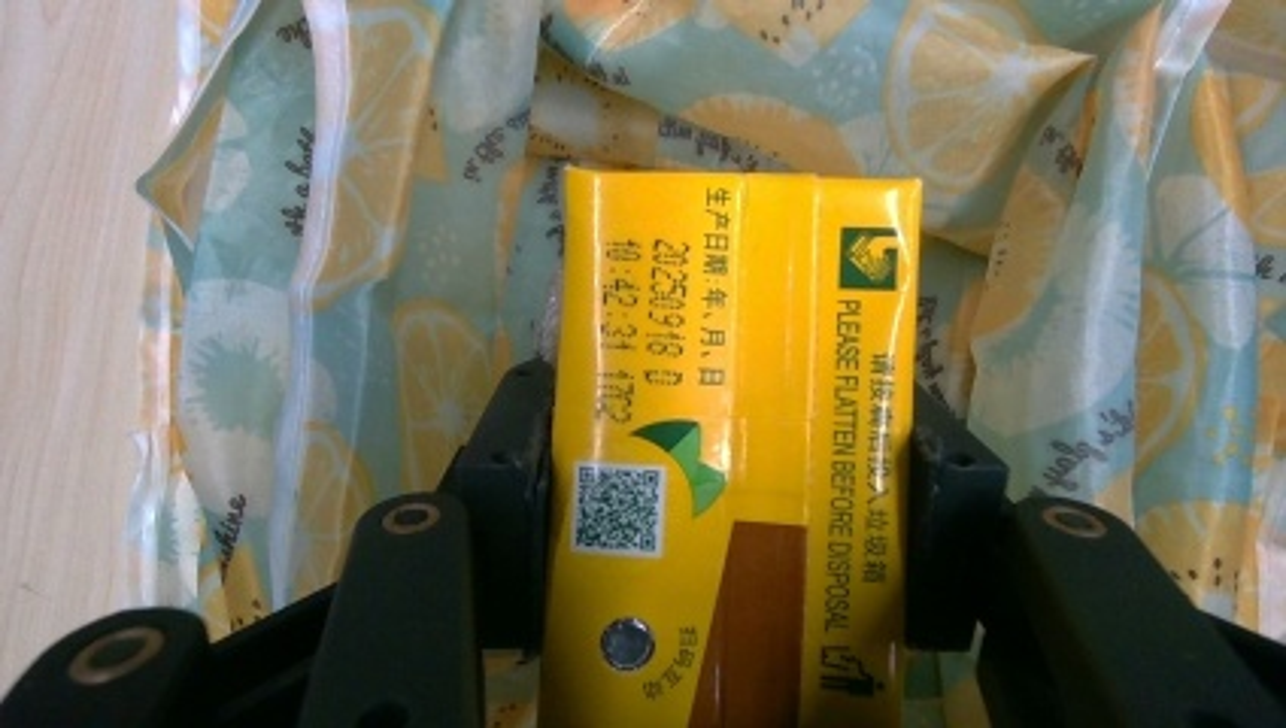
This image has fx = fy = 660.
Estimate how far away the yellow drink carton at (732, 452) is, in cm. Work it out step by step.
True size ≈ 4.2 cm
Edge pixels: (553, 445), (908, 460)
Size in pixels = √((908 - 553)² + (460 - 445)²) = 355 px
Distance = focal length × true size / size in pixels = 660 × 4.2 / 355 = 7.8 cm
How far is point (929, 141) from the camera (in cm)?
14.4
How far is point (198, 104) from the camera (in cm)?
12.5
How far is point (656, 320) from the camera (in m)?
0.076
